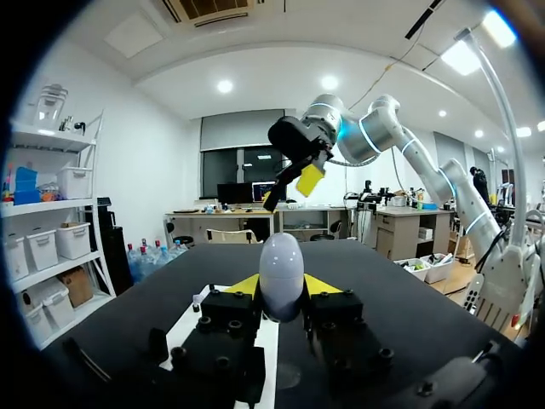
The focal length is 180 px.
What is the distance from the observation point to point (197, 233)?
2725mm

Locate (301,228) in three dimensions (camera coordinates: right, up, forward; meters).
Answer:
(0.282, -0.286, 2.472)

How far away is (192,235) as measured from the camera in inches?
107.40

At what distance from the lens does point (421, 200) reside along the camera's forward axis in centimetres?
175.7

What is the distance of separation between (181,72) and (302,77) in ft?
5.103

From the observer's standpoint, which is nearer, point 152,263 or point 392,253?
point 152,263

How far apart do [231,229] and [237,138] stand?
5.022 ft

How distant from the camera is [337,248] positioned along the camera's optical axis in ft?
1.990

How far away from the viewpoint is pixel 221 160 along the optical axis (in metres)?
2.963

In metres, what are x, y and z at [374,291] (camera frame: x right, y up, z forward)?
(0.188, -0.168, 0.297)

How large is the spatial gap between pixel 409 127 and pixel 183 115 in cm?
436.0

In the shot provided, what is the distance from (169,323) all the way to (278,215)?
7.569ft

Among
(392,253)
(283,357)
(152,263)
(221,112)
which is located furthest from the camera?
(221,112)

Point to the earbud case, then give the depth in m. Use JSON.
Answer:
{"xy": [281, 271], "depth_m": 0.090}

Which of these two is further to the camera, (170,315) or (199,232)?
(199,232)

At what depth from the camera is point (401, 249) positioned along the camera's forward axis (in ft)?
4.918

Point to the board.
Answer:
(194, 322)

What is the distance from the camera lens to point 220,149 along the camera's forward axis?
2.924 m

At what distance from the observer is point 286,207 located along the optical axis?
7.992 feet
